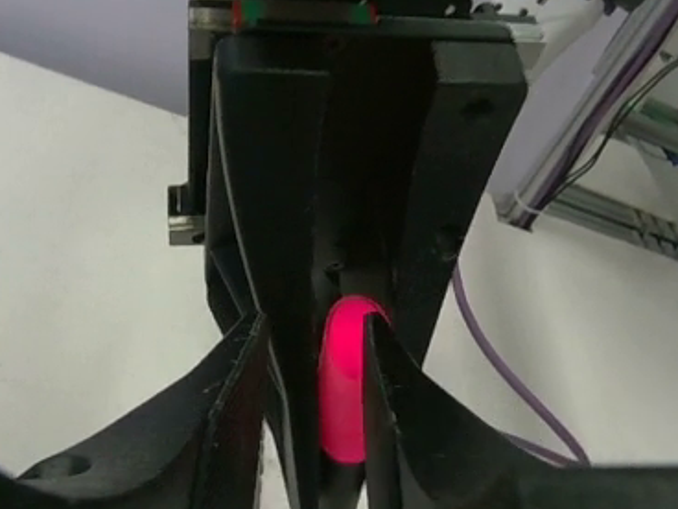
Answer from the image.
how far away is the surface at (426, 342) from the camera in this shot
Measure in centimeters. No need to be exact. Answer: 18
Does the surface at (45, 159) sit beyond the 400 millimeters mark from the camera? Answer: Yes
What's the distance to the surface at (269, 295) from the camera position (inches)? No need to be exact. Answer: 7
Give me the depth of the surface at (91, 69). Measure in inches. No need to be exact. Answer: 30
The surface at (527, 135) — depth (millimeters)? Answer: 825
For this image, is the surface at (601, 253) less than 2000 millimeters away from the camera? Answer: Yes
